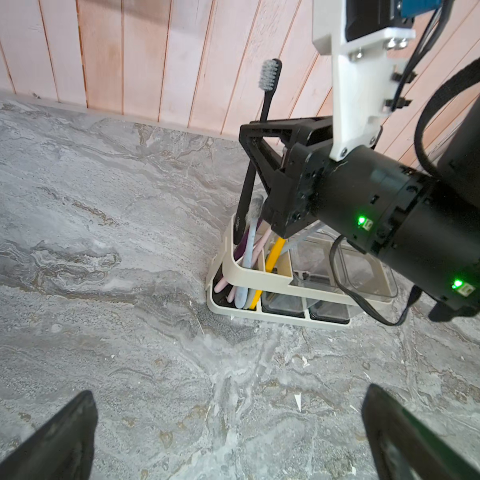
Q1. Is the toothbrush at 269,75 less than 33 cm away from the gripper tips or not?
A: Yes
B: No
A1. A

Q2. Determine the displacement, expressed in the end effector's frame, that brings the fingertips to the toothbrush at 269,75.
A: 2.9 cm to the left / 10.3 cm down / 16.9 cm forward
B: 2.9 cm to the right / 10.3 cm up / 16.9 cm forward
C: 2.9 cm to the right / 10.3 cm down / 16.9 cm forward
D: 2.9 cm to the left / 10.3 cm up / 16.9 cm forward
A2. B

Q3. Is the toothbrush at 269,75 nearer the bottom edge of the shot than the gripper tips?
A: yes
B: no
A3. B

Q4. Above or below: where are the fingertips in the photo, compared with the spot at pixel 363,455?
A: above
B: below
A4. A

